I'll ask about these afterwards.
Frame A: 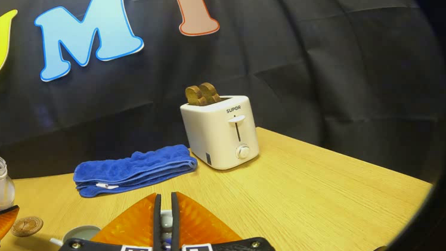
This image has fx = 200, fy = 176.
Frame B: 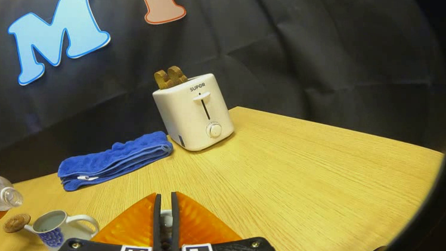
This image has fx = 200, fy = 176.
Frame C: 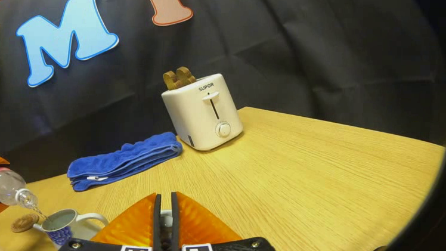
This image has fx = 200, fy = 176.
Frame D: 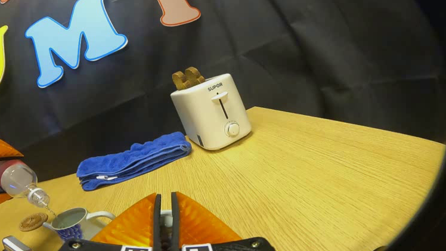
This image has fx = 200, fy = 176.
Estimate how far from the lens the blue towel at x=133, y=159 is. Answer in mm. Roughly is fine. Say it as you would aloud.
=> Four hundred twenty-four millimetres
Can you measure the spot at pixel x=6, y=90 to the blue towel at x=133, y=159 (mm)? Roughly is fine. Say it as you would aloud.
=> Six hundred thirty-two millimetres
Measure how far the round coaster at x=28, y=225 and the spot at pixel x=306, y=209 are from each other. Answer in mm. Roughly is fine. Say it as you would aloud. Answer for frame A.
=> Five hundred seventeen millimetres
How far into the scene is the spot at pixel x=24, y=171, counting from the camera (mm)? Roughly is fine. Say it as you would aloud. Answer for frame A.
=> Four hundred three millimetres
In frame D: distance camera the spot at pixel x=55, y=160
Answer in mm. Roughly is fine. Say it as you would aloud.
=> Four hundred eighty-eight millimetres
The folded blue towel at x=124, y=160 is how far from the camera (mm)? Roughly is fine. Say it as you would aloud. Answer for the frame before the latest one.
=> Four hundred fourteen millimetres
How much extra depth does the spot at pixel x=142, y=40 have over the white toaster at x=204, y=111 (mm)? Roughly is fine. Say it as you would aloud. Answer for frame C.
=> One hundred forty-six millimetres
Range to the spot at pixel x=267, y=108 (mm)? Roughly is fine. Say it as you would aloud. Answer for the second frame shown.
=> Six hundred eighty-nine millimetres
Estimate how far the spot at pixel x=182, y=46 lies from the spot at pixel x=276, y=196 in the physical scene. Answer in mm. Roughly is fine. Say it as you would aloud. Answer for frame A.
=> Five hundred seventy millimetres
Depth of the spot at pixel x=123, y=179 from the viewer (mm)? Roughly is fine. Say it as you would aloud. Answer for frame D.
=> Three hundred ninety-two millimetres
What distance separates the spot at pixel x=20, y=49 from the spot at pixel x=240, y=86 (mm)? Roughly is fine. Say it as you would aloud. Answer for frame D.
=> Eight hundred ninety-five millimetres
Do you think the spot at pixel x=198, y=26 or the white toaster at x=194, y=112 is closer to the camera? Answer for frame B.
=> The white toaster at x=194, y=112
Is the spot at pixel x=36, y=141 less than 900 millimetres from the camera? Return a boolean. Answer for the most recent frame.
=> True
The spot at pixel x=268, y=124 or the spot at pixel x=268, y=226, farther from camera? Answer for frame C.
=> The spot at pixel x=268, y=124
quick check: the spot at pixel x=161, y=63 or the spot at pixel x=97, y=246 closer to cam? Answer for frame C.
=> The spot at pixel x=97, y=246
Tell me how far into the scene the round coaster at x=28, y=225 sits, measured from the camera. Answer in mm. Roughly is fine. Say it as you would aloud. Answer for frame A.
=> One hundred eighty millimetres
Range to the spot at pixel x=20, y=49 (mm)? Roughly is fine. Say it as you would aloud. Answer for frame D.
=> Three hundred forty-nine millimetres
